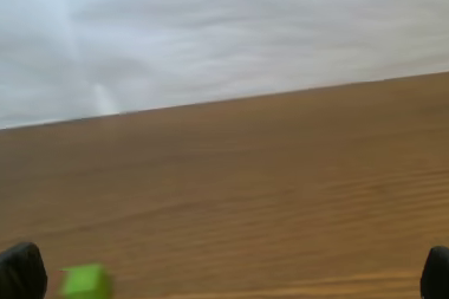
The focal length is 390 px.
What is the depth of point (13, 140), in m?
0.624
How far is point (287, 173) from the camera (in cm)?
44.3
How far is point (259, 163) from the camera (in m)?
0.466
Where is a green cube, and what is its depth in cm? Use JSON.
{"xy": [86, 286], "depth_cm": 30.7}
